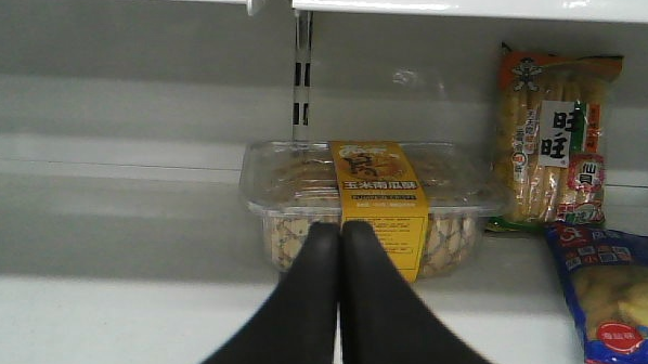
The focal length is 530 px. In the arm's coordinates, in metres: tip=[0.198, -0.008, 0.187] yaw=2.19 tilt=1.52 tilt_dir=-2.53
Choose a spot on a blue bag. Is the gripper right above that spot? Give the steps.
Blue bag: pixel (622, 301)
Going straight down, the gripper lands: below the picture
Error right in the picture ~ 0.243 m
Error up in the picture ~ 0.237 m
Picture right, in the arm's axes = (cos(yaw), sin(yaw)) = (cos(2.19), sin(2.19)) = (-0.580, 0.814)
Picture up, in the arm's axes = (-sin(yaw), cos(yaw)) = (-0.814, -0.580)
Move = error right * picture right + error up * picture up = 0.243 * (-0.580, 0.814) + 0.237 * (-0.814, -0.580) = (-0.334, 0.060) m
New position = tip + move = (0.198, -0.008) + (-0.334, 0.060) = (-0.136, 0.052) m
Length of the move = sqrt((-0.334)**2 + 0.060**2) = 0.339 m
Lined up (within 0.02 m)? 0.339 >= 0.02, so no
